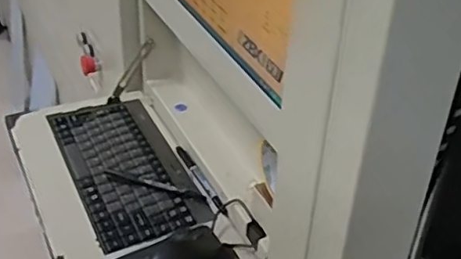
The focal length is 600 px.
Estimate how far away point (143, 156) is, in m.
0.793
